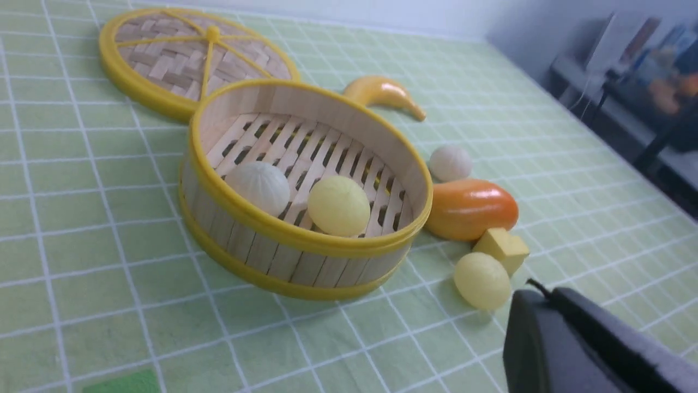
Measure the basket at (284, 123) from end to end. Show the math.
True size ≈ 19.5 cm
Endpoints: (185, 155), (421, 227)
Size in pixels = sqrt((421 - 185)^2 + (227 - 155)^2) = 247 px
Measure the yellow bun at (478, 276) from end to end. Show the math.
True size ≈ 5.3 cm
Endpoints: (463, 256), (501, 305)
Size in pixels = sqrt((501 - 463)^2 + (305 - 256)^2) = 62 px
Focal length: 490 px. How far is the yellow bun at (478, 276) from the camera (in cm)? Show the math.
Distance from the camera = focal length * true size / size in pixels = 490 * 5.3 / 62 = 41.9 cm
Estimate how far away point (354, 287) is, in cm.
39.3
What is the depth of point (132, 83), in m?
0.474
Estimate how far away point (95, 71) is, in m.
0.490
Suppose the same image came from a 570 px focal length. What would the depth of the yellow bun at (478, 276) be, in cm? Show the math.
Distance from the camera = focal length * true size / size in pixels = 570 * 5.3 / 62 = 48.7 cm
